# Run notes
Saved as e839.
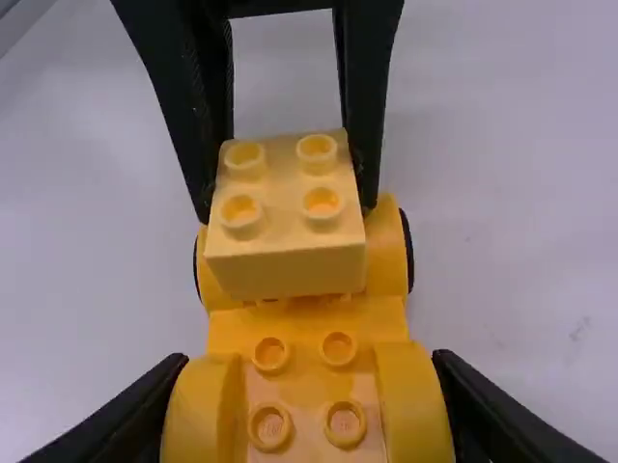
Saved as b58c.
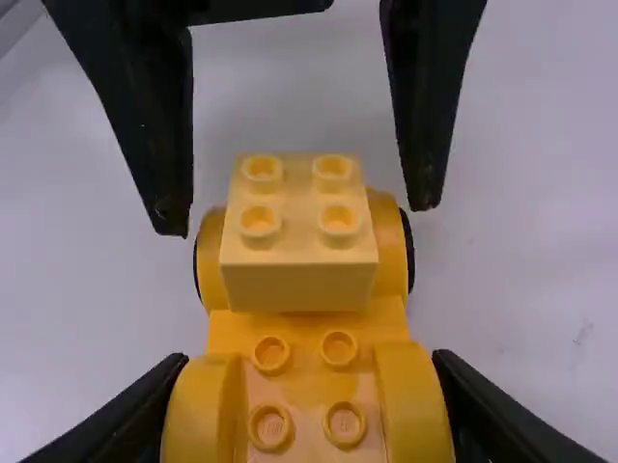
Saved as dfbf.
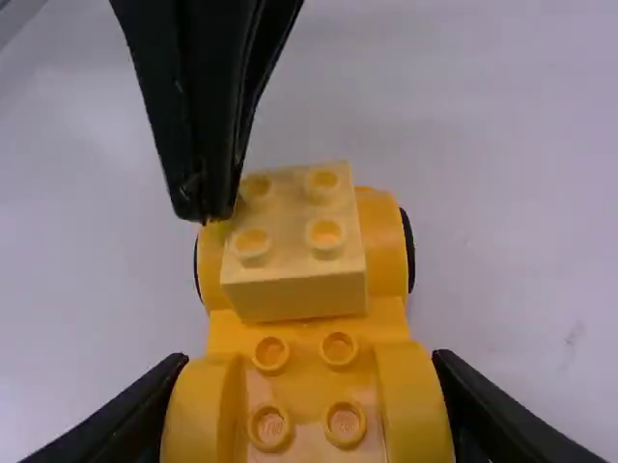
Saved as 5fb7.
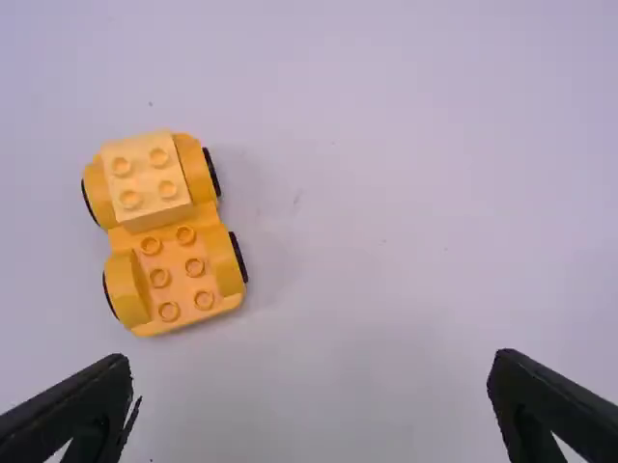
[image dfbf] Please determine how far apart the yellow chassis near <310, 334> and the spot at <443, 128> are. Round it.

12 centimeters

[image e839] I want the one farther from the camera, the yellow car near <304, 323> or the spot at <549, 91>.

the spot at <549, 91>

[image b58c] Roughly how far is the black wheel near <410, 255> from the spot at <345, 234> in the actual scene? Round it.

4 centimeters

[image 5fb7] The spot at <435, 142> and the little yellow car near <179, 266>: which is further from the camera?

the spot at <435, 142>

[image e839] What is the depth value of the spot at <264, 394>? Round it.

9 centimeters

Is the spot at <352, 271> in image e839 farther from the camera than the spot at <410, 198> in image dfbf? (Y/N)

N

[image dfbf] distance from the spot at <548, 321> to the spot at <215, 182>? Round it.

10 centimeters

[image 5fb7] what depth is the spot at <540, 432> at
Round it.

8 centimeters

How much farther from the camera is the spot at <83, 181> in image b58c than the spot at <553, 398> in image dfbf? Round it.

8 centimeters

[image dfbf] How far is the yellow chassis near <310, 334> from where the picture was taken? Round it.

9 centimeters

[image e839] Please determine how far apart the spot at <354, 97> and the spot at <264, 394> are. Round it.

7 centimeters

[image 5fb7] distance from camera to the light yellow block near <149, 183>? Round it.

17 centimeters

